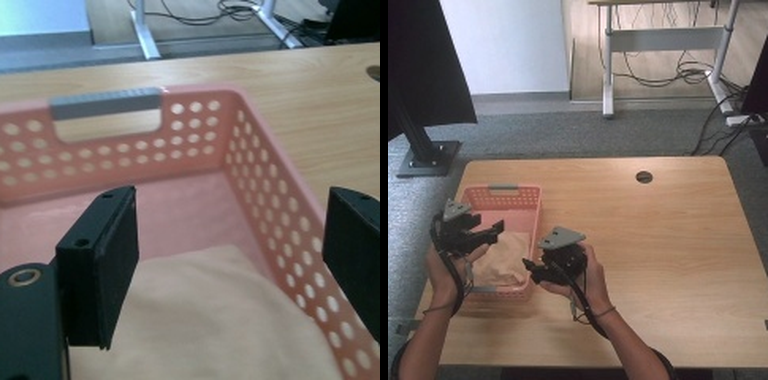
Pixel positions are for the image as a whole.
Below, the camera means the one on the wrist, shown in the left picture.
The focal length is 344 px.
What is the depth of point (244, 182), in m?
0.28
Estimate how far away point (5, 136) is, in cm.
23.4
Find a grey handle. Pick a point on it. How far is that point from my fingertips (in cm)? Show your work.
Where the fingertips would meet: pixel (233, 209), depth ≈ 11.2 cm
Grey handle: pixel (106, 103), depth ≈ 24.4 cm
Forward = object depth - fingertip depth = 24.4 - 11.2 = 13.2 cm
Right of the fingertips ≈ -7.8 cm
Down from the fingertips ≈ -6.8 cm
Distance = sqrt(forward^2 + right^2 + down^2) = sqrt(13.2^2 + (-7.8)^2 + (-6.8)^2) = 16.8 cm
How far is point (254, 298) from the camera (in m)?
0.21
